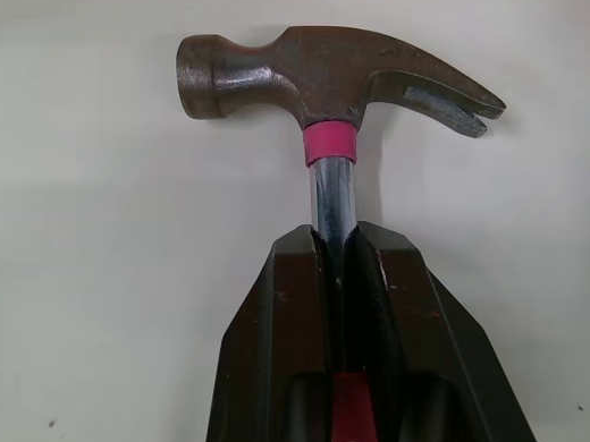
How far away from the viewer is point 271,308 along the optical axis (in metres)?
0.067

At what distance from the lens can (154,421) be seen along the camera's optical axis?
0.314ft

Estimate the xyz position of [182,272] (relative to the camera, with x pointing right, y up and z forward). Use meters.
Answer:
(-0.026, -0.012, 0.103)

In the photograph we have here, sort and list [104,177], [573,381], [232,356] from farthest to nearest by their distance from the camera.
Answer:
[104,177] → [573,381] → [232,356]

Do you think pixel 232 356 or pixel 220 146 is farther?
pixel 220 146

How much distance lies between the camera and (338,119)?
10.0 cm

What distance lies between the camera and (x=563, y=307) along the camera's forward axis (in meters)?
0.095

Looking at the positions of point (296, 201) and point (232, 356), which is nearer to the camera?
point (232, 356)

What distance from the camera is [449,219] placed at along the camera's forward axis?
0.102 meters

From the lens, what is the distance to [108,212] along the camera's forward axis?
10.9cm

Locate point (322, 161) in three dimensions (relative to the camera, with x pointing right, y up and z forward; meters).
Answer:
(0.006, 0.013, 0.099)

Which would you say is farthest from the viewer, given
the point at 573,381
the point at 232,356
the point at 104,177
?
the point at 104,177

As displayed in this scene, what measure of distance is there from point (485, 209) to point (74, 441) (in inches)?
4.13

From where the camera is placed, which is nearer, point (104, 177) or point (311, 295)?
point (311, 295)

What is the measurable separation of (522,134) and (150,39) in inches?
3.95

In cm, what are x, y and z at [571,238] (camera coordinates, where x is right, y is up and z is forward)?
(6.2, -0.4, 9.9)

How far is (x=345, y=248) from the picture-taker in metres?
0.094

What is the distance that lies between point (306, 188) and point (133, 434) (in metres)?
0.066

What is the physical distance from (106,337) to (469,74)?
107 mm

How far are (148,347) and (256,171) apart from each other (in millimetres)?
47

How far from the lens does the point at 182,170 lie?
0.361 feet

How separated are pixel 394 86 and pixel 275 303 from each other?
0.063 metres

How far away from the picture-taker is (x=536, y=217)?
0.331ft
